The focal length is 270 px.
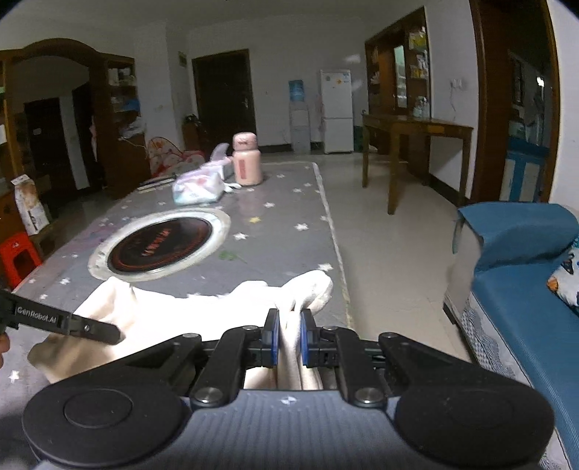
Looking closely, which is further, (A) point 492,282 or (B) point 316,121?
(B) point 316,121

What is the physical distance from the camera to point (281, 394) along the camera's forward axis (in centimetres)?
5.6

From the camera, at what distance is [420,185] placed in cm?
279.3

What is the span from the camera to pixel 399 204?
230.7 centimetres

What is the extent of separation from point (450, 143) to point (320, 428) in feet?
9.007

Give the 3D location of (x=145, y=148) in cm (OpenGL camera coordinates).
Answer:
(-226.1, 138.8, -371.1)

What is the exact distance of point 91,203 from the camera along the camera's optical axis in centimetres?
340.2

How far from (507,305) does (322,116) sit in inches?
163.55

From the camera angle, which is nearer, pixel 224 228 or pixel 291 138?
pixel 224 228

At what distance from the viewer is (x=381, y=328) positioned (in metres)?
1.094

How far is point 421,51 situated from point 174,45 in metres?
3.675

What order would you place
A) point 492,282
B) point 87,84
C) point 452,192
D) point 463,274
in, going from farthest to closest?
point 87,84
point 452,192
point 463,274
point 492,282

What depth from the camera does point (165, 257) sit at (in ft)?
1.486

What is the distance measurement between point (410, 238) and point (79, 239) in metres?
1.851

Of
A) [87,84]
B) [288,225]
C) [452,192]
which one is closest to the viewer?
[288,225]

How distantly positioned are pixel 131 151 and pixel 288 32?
3.284 m

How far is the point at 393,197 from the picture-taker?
2.119 meters

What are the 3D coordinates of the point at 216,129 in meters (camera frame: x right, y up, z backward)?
(-1.297, 1.904, -4.518)

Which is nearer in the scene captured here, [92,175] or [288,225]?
[288,225]

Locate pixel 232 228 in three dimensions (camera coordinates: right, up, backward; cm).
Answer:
(-11.2, 1.2, -52.7)

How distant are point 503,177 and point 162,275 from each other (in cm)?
273.4

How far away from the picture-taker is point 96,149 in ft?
10.098

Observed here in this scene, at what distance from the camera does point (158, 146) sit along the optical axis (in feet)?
12.277
